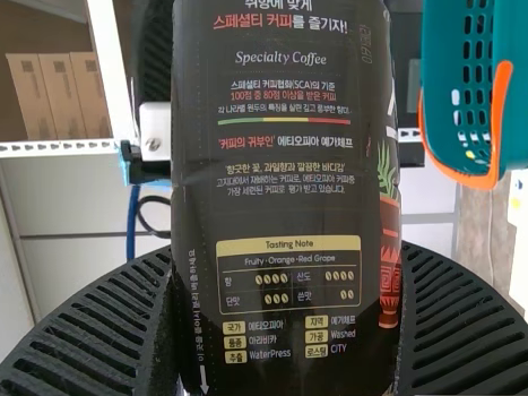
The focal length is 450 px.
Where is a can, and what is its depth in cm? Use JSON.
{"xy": [286, 198], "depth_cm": 9.5}
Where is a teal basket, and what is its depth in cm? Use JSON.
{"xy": [495, 85], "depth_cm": 43.4}
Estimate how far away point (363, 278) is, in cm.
9.9
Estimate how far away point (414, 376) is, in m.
0.078
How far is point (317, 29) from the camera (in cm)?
9.7
